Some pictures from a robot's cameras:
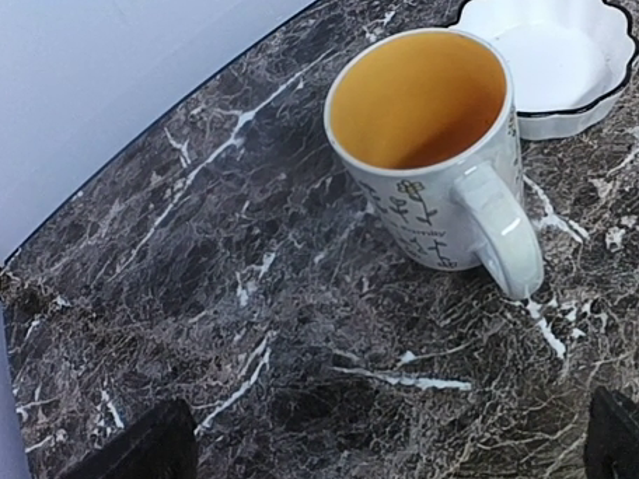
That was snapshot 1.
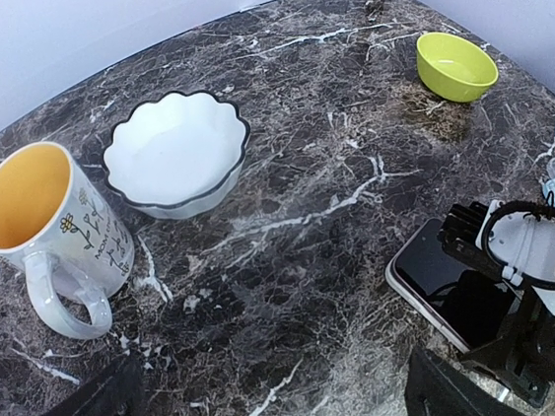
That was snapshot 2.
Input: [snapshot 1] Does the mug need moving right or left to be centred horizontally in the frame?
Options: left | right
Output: left
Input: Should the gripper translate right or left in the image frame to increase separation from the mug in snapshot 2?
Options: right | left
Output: right
